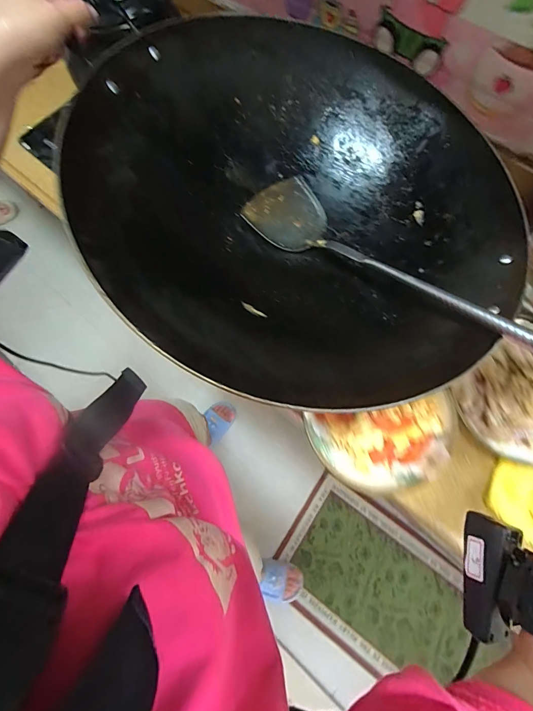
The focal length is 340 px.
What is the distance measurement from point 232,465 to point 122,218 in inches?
42.27

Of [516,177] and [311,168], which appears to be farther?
[516,177]

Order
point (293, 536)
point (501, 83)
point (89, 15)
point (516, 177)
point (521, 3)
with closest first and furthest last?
1. point (89, 15)
2. point (521, 3)
3. point (501, 83)
4. point (516, 177)
5. point (293, 536)

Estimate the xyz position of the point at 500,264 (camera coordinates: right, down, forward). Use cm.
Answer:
(24.6, -9.7, 34.2)

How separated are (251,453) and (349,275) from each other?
98.9 centimetres

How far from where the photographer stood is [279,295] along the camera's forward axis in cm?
38.5

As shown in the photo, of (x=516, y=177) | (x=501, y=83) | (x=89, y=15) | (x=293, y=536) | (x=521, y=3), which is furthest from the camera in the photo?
(x=293, y=536)

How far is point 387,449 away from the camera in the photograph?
1.541 feet

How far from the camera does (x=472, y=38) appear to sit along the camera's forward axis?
1.414 feet

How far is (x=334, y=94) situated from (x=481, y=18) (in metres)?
0.239

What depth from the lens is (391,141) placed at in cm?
42.1

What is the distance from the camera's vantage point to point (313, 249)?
0.423m

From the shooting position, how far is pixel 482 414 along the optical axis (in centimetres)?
46.3

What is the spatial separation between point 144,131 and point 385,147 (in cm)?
30.6

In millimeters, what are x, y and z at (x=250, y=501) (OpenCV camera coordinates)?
(-51, 490, 1249)

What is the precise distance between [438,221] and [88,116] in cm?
39.9

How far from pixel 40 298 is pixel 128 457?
0.307 metres

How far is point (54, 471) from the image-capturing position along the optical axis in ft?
0.707

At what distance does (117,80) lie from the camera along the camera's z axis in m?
0.314

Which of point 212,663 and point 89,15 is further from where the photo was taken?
point 89,15

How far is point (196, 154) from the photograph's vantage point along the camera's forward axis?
1.246ft

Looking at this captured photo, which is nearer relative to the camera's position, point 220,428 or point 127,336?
point 127,336

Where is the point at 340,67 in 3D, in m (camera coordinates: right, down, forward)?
(0.098, -0.378, 0.398)
